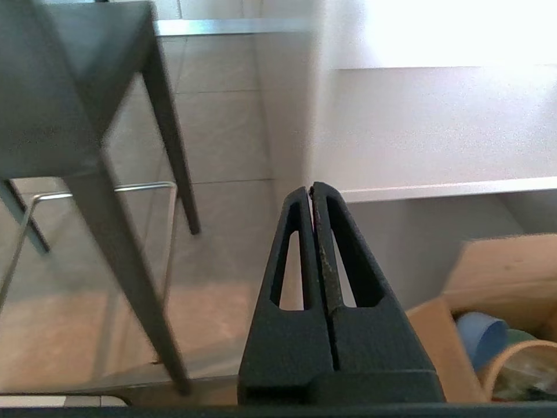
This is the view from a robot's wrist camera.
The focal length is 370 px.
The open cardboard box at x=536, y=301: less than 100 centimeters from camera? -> Yes
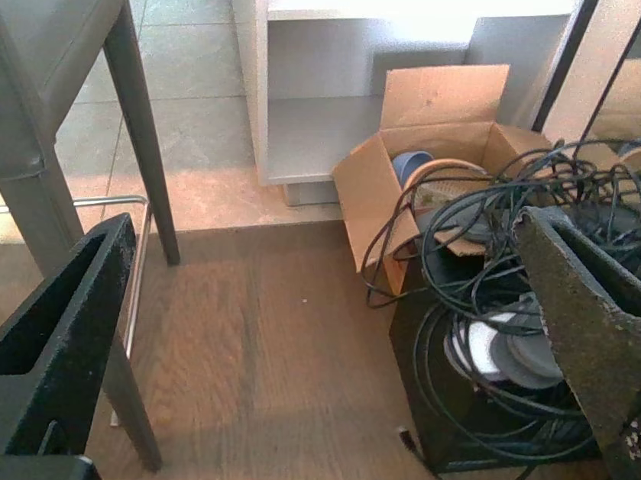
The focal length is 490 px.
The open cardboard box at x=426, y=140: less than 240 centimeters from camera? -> Yes
